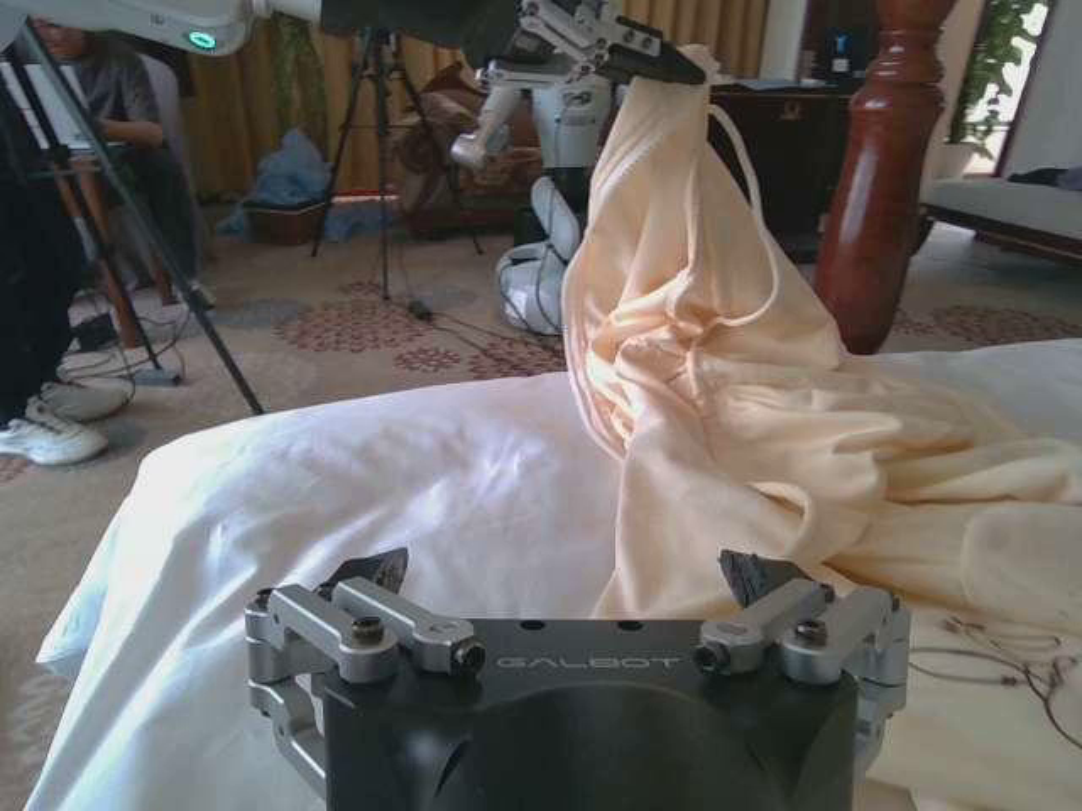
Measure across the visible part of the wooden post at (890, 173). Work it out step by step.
True span ≈ 7.7 cm
Edges: (845, 164), (919, 179)
Apparent span = √((919 - 845)² + (179 - 164)²) = 76 px
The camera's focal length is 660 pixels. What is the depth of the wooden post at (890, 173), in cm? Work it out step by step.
Depth = focal length · true span / apparent span = 660 · 7.7 / 76 = 66.9 cm
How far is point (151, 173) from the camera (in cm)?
241.9
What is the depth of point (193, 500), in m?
0.390
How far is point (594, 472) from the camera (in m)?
0.438
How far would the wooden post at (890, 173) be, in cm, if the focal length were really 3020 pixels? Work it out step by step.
Depth = focal length · true span / apparent span = 3020 · 7.7 / 76 = 306.0 cm
